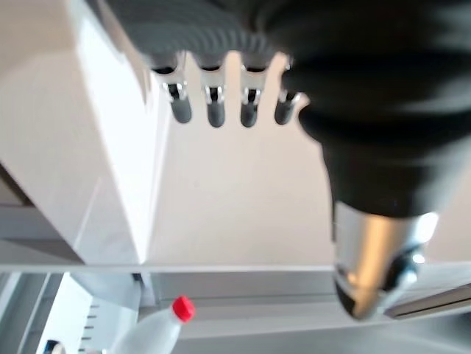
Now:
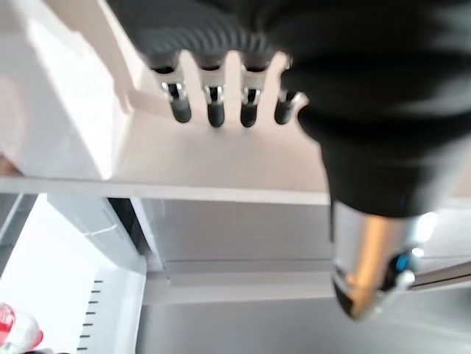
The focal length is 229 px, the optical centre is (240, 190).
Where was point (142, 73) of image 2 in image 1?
[160, 169]
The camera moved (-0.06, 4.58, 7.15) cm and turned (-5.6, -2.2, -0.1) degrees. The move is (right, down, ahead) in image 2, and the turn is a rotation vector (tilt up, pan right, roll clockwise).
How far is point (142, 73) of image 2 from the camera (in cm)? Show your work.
Same point in image 1: (160, 169)
Lens distortion: small
With the camera's turn undone = (160, 169) rotated by (5.6, 2.2, 0.1) degrees = (169, 146)
Disparity in y = 146 - 73 = 73 px
Pixels from centre = 146 - 190 = -44 px
Depth = (focal length * move down - pixels from centre * move ahead) / disparity = (229 * 4.58 - (-44) * 7.15) / 73 = (1048.82 - (-314.6)) / 73 = 1363.42 / 73 = 18.7 cm
